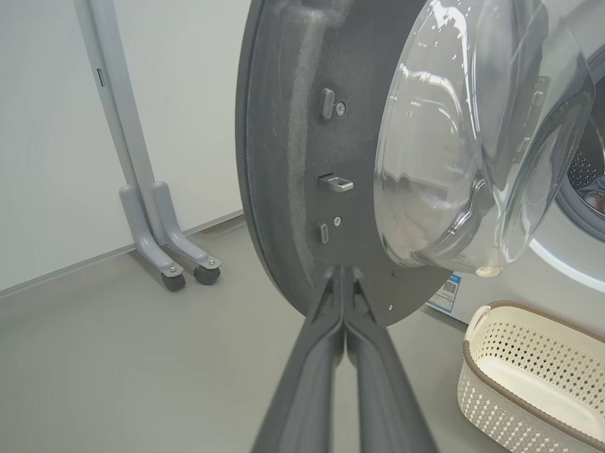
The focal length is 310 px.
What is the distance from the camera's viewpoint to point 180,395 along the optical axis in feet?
1.81

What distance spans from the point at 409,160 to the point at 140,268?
884mm

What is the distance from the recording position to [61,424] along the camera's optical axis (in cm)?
51.8

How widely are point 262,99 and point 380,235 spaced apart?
0.439 feet

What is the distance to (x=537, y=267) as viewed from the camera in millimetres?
474

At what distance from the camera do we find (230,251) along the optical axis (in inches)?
36.95

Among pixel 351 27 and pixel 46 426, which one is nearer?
pixel 351 27

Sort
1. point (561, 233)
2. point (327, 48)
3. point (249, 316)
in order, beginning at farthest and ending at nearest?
point (249, 316) → point (561, 233) → point (327, 48)

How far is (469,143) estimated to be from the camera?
183 mm

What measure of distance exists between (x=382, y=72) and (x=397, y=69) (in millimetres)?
12

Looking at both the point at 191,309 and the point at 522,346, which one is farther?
the point at 191,309

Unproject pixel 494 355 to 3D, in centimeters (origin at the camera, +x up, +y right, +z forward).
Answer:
(-25.3, 37.0, 55.4)

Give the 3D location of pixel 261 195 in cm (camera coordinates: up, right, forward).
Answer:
(1.8, -2.4, 18.6)

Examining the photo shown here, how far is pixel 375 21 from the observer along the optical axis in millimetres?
153

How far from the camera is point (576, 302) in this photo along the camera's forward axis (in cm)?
44.8

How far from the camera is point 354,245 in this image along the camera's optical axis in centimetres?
22.1

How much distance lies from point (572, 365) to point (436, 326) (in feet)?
0.82
